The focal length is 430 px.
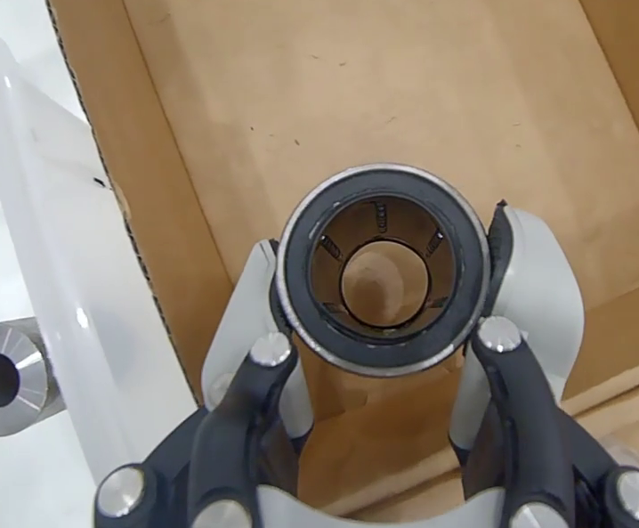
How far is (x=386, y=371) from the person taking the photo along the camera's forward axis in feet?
0.334

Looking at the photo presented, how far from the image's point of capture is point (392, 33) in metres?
0.187

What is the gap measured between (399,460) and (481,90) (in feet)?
0.510

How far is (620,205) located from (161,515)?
198 mm

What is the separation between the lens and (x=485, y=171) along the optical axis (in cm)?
18.0

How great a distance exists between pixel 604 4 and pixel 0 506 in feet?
1.153

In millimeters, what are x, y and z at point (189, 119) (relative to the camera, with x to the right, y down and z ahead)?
(-59, -64, 199)

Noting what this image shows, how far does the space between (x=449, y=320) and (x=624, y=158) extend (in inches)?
5.61

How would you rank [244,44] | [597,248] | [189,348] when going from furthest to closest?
[244,44], [597,248], [189,348]

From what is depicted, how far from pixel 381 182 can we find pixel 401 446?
8.3cm

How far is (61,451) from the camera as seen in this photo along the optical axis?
0.209 meters

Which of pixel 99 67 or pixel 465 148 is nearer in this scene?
pixel 99 67

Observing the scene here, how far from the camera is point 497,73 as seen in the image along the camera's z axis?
180 mm

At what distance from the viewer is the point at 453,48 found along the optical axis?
18.3cm

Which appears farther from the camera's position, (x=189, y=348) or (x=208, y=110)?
(x=208, y=110)

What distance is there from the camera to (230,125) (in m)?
0.196

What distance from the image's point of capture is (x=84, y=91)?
5.48 inches

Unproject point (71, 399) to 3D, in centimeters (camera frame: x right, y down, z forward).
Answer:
(-5.4, 2.9, 10.3)

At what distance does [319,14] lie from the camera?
0.191 meters

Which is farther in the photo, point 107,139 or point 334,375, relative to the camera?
point 334,375

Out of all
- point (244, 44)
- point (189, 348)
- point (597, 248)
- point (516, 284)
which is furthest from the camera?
point (244, 44)

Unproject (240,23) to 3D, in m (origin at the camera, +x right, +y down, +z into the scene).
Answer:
(-0.037, -0.110, 0.196)

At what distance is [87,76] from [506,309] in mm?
146
